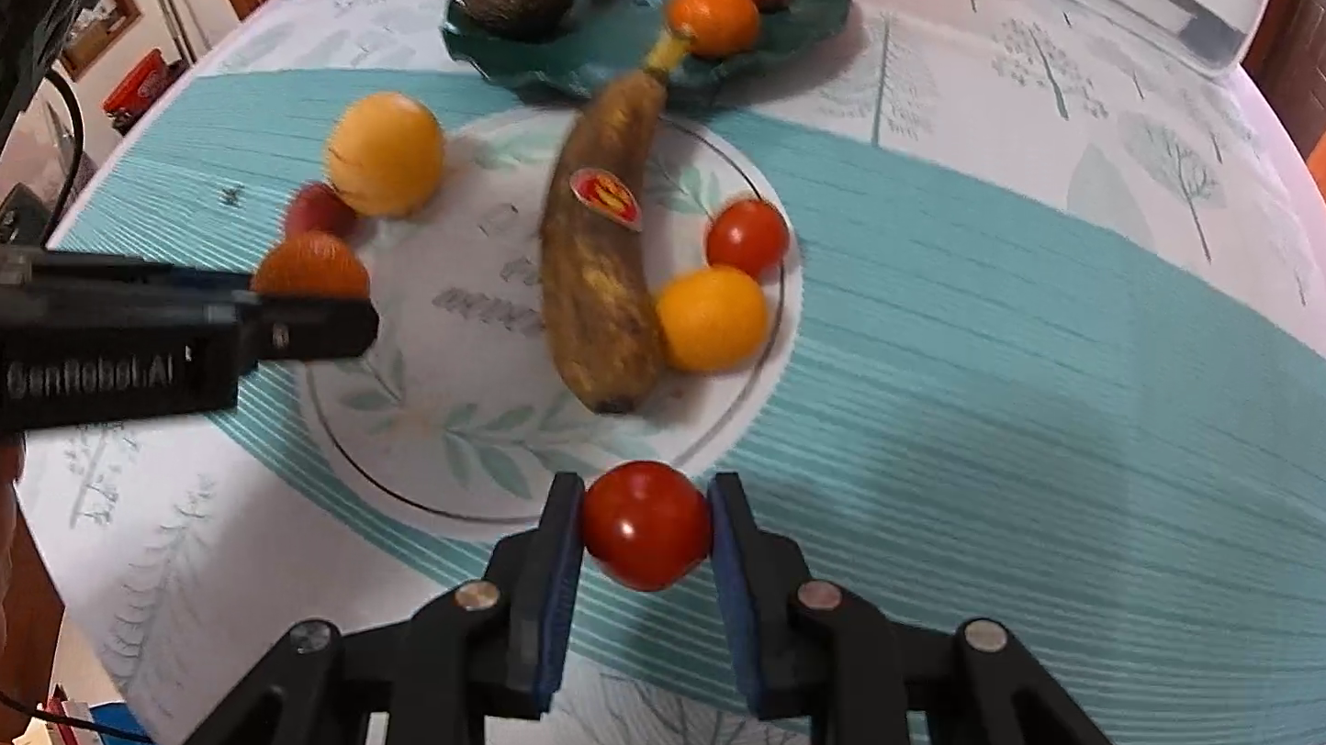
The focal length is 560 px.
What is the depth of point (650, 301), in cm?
16.4
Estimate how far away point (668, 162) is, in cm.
22.9
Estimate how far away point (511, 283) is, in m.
0.204
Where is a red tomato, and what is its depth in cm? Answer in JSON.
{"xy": [645, 520], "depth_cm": 10.5}
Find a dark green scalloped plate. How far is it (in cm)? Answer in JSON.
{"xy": [609, 27], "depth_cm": 28.4}
